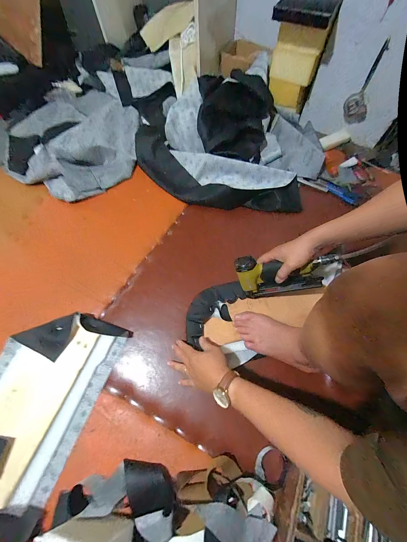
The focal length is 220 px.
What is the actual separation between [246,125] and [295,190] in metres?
0.331

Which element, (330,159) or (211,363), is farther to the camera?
(330,159)

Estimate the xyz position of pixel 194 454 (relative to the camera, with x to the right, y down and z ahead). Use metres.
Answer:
(-0.020, 0.413, 0.486)

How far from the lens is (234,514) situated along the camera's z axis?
40.5 cm

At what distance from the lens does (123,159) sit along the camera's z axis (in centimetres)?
84.8

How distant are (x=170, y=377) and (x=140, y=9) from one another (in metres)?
1.754

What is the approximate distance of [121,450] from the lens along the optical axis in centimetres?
49.0

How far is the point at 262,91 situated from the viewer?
853 mm

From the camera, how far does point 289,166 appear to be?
0.804 m

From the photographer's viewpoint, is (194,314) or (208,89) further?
(208,89)

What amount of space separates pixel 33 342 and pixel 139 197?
56.5 centimetres

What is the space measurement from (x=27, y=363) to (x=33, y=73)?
126.2cm

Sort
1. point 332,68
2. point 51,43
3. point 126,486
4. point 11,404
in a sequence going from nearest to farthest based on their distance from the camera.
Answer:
point 126,486 → point 11,404 → point 332,68 → point 51,43

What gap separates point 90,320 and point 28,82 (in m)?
1.190

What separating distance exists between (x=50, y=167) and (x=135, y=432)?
0.873m

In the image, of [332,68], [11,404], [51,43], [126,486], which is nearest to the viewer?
[126,486]

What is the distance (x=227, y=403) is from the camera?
41.0 centimetres

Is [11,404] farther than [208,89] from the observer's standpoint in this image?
No

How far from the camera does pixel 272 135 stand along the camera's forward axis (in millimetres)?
861

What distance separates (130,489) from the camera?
0.451 meters

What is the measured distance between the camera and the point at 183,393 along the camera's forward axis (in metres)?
0.545

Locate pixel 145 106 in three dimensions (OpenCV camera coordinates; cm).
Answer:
(-25.9, -73.1, 97.6)

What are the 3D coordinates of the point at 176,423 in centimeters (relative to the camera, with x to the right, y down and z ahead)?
(-6.4, 36.7, 52.2)
